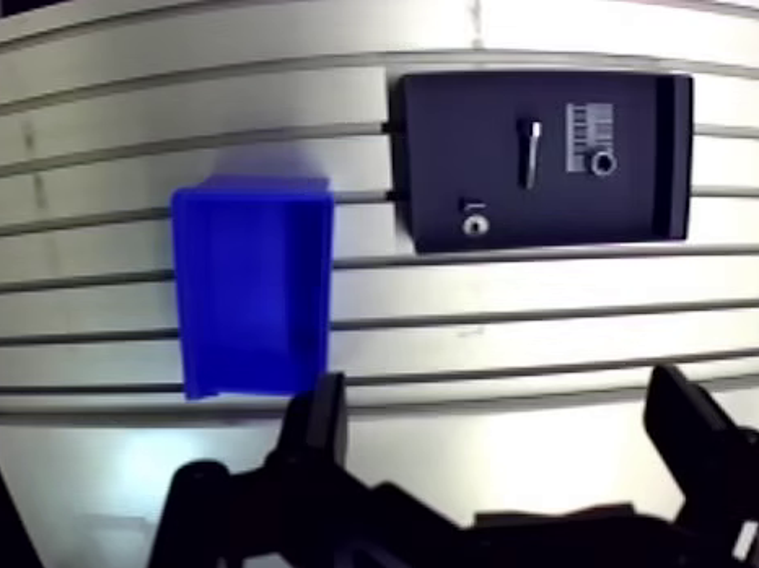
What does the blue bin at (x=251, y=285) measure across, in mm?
103 mm
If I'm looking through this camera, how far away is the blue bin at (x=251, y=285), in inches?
18.4 in
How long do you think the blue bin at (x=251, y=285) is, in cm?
17.4 cm
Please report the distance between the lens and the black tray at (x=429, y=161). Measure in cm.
43.1 cm
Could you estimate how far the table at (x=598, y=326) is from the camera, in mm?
492 mm
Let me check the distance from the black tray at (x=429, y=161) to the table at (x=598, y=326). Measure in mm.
195 mm
